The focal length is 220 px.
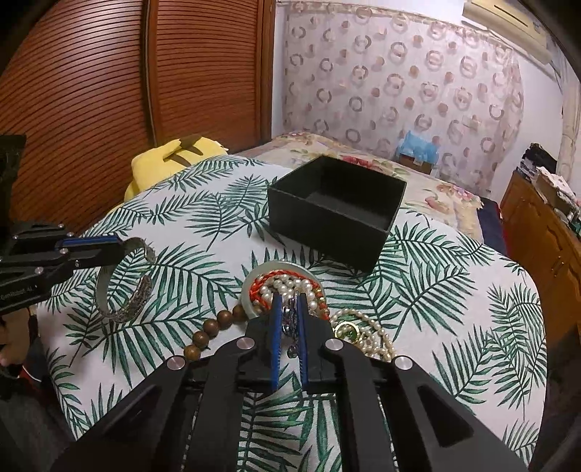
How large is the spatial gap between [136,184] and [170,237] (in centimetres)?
42.2

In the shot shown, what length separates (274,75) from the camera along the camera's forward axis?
178.6cm

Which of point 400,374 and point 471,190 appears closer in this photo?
point 400,374

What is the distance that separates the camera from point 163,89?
2.082 ft

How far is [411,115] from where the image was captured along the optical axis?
59.44 inches

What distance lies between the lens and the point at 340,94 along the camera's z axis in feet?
5.568

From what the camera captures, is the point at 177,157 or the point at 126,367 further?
the point at 177,157

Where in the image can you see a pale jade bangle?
(276, 266)

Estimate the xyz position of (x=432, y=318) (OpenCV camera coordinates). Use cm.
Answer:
(13.7, 7.1, 17.4)

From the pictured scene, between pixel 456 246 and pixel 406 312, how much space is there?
0.150 m

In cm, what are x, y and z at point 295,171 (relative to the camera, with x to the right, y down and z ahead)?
(0.8, -8.9, 25.9)

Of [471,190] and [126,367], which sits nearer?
[126,367]

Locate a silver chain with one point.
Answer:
(289, 321)

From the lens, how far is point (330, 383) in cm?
6.6

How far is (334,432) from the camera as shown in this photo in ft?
0.363

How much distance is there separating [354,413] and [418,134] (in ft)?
7.110

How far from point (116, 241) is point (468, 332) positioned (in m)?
0.320

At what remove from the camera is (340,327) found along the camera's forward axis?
0.172m

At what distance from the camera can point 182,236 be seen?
0.254 m

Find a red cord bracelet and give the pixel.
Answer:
(257,285)
